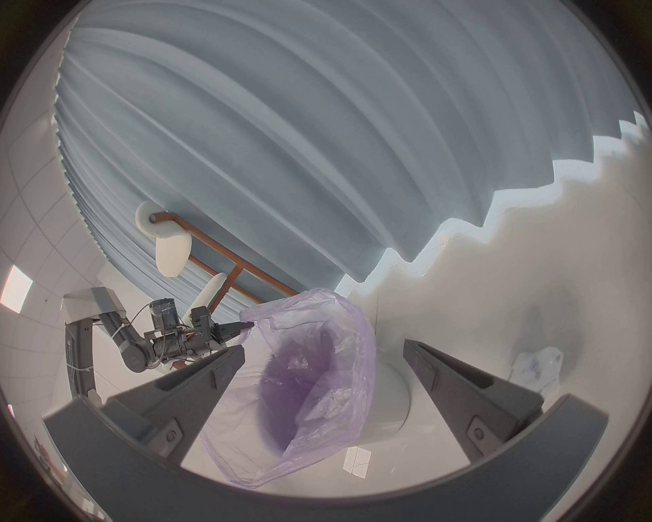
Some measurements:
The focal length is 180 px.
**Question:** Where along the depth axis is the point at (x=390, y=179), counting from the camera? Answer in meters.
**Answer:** 0.375 m

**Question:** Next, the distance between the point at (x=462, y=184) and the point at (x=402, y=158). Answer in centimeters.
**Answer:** 15.3 cm

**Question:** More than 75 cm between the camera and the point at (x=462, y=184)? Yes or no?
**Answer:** No

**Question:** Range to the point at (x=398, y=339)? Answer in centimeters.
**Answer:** 38.4 cm

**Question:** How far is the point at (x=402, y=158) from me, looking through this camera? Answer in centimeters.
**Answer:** 35.4 cm

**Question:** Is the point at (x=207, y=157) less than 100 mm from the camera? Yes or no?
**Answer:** No

